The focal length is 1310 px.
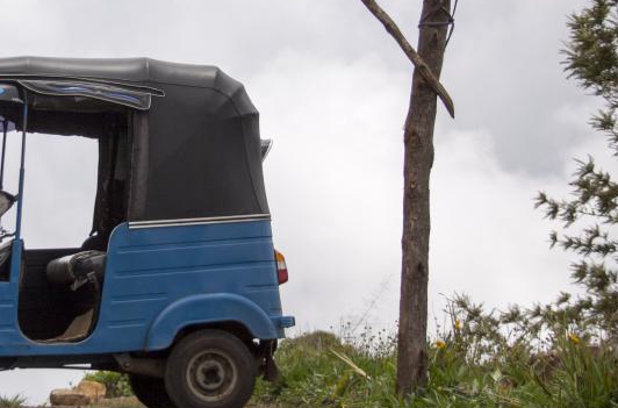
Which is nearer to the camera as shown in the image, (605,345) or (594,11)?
(605,345)

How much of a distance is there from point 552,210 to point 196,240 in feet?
28.4

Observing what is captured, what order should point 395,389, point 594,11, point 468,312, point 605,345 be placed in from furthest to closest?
point 594,11 > point 468,312 > point 395,389 > point 605,345

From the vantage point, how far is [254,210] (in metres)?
10.1

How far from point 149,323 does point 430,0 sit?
3.12 metres

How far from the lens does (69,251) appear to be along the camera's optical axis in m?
10.8

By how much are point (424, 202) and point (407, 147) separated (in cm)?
41

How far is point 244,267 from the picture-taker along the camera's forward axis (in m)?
9.93

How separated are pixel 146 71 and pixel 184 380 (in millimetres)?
2358

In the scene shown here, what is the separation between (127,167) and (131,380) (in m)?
2.06

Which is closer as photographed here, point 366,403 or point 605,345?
point 605,345

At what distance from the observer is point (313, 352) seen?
41.5 ft

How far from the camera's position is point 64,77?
9.67 meters

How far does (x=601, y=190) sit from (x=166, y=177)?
28.6ft

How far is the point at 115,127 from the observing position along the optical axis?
10.6 meters

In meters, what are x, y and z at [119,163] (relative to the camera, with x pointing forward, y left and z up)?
(10.27, 1.50, 0.32)

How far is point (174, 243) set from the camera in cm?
971

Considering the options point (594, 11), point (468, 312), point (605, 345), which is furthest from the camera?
point (594, 11)

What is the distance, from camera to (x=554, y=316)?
934cm

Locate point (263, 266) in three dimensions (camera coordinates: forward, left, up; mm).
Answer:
(10022, 352, -481)

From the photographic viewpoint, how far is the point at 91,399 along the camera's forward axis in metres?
12.8

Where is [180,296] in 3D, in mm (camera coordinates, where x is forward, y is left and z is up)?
(9729, 958, -695)

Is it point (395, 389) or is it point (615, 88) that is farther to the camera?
point (615, 88)
